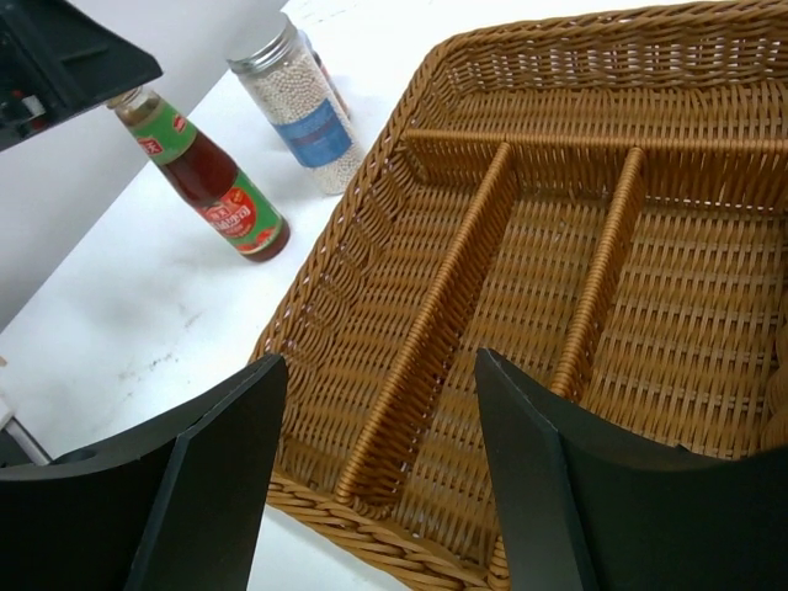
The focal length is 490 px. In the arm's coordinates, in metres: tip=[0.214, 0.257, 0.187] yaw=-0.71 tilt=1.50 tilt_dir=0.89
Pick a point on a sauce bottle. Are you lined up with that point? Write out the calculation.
Sauce bottle: pixel (212, 187)
Spot straight below the gripper: (497, 487)
Error right in the image: about -0.178 m
Error up in the image: about 0.225 m
Image right, in the arm's axes = (cos(yaw), sin(yaw)) = (cos(-0.71), sin(-0.71)) = (0.758, -0.652)
Image up, in the arm's axes = (-sin(yaw), cos(yaw)) = (0.652, 0.758)
Move = error right * image right + error up * image up = -0.178 * (0.758, -0.652) + 0.225 * (0.652, 0.758) = (0.012, 0.287) m
Goal = tip + move = (0.214, 0.257) + (0.012, 0.287) = (0.226, 0.544) m
Length of the move = sqrt(0.012^2 + 0.287^2) = 0.287 m
Lined up (within 0.02 m)? 0.287 >= 0.02, so no
